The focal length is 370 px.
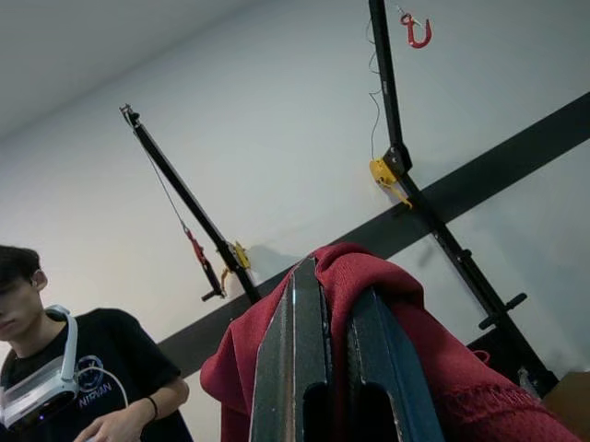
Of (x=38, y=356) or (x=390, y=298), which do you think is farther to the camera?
(x=38, y=356)

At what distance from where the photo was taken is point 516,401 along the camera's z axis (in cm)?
7.2

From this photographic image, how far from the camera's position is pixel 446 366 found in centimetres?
8.2

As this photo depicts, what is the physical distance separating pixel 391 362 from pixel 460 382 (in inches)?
0.86

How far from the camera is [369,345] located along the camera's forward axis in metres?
0.071

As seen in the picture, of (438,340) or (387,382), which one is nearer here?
(387,382)

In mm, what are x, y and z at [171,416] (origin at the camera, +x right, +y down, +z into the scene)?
(-327, 540, 996)

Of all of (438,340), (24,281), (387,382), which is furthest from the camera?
(24,281)

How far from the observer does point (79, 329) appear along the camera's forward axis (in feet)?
3.319

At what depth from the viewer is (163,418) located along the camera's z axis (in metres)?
0.959

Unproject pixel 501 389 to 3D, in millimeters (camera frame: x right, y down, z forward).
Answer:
(42, 35, 75)

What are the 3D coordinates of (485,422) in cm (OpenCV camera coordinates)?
(3.6, 3.9, 6.9)

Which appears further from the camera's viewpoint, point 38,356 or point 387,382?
point 38,356

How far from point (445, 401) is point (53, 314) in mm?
1212

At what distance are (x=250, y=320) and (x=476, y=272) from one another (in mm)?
1824

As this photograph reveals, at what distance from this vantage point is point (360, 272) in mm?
89

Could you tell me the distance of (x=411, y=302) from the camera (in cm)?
9.6

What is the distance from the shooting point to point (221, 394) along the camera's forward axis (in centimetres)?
12.0

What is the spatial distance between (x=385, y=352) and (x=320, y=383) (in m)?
0.014

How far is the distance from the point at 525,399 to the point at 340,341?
0.128ft

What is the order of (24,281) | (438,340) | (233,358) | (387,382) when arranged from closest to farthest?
1. (387,382)
2. (438,340)
3. (233,358)
4. (24,281)

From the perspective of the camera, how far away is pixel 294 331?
0.243ft

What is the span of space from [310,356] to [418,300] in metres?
0.040
